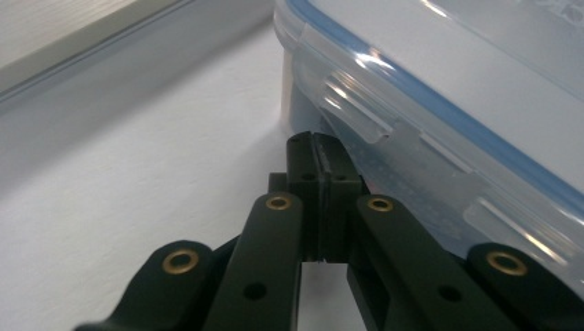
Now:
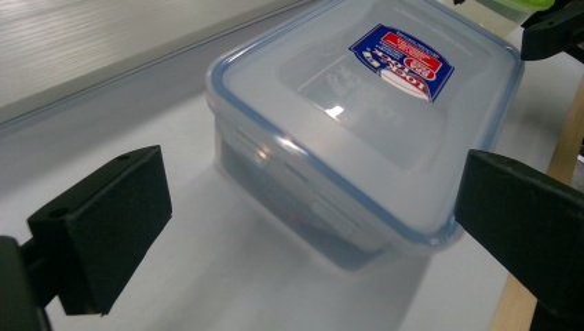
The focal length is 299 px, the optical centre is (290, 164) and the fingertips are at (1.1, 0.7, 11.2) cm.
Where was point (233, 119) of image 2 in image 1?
[324, 56]
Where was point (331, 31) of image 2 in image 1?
out of view
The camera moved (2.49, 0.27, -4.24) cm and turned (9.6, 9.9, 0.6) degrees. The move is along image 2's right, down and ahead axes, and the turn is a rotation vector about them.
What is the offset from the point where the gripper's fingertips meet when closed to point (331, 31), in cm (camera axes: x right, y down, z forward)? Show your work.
In image 1: out of view, so can't triangulate
Depth by eye ≈ 16.2 cm
Right of the camera = (x - centre x) × depth / focal length = (331 - 290) × 16.2 / 299 = 2.2 cm
Down from the camera = (y - centre y) × depth / focal length = (31 - 164) × 16.2 / 299 = -7.2 cm
Offset = (right, down, depth) - fingertips = (2.2, -7.2, 16.2) - (1.1, 0.7, 11.2) = (1.1, -7.9, 5.0) cm
If I closed now, would that point be between the fingertips? no
